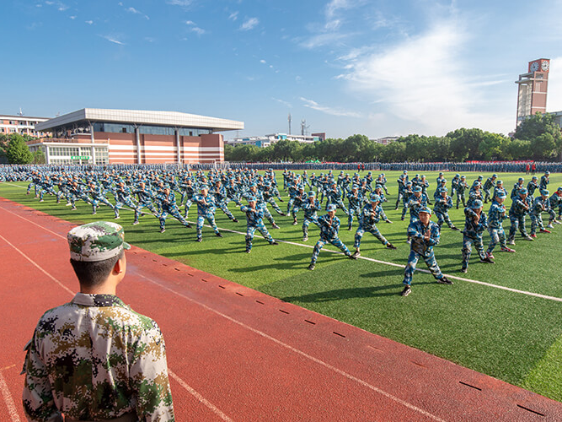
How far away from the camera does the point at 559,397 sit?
4.47m

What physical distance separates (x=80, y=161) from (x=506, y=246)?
77.3m

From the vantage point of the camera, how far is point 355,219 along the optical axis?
17647 mm

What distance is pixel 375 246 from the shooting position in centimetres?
1217

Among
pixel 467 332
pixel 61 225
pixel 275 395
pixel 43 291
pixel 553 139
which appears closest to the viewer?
pixel 275 395

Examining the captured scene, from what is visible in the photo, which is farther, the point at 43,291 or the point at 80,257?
the point at 43,291

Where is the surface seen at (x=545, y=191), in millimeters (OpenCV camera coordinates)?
(9849, -734, 13293)

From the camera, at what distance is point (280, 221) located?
17775 millimetres

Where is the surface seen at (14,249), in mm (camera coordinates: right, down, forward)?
(-8951, 1295, 12977)

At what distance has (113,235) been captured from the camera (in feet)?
7.33

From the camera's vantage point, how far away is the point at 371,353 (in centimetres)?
568

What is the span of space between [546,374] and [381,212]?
10.9m

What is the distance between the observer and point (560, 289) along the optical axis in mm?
7890

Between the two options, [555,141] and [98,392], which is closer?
[98,392]

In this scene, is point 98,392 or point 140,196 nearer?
point 98,392

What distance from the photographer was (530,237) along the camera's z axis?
12.6 meters

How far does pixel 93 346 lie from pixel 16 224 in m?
19.2

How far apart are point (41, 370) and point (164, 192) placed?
46.0 ft

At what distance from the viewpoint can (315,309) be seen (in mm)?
7344

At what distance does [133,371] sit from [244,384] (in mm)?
3313

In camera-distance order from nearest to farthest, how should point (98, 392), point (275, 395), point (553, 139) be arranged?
point (98, 392), point (275, 395), point (553, 139)

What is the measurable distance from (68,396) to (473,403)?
4485mm

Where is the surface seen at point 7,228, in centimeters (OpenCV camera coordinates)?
(-1200, 76, 1693)
